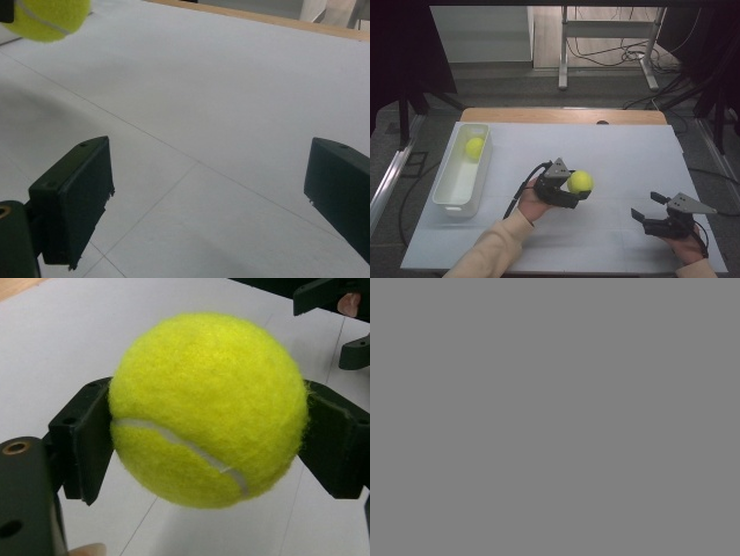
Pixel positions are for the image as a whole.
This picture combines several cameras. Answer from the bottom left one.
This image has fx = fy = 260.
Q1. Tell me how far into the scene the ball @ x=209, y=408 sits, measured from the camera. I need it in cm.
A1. Roughly 5.6 cm.

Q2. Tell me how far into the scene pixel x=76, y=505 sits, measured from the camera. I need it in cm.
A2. Roughly 17.7 cm.

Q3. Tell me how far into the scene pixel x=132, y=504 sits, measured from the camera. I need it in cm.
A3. Roughly 18.2 cm.

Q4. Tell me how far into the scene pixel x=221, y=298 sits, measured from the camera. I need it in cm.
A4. Roughly 38.0 cm.

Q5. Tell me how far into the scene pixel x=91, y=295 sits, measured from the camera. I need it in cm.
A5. Roughly 34.8 cm.

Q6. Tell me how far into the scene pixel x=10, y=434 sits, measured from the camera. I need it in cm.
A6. Roughly 20.5 cm.

